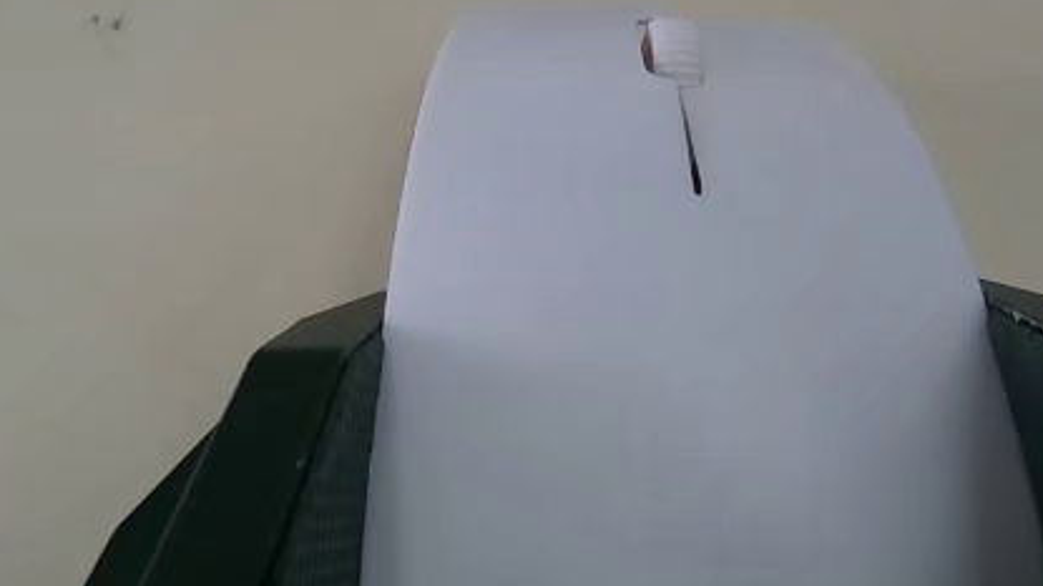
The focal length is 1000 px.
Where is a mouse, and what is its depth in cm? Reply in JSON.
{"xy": [704, 569], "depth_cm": 7.4}
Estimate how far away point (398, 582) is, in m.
0.07
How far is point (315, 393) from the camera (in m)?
0.07
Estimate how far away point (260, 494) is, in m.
0.07
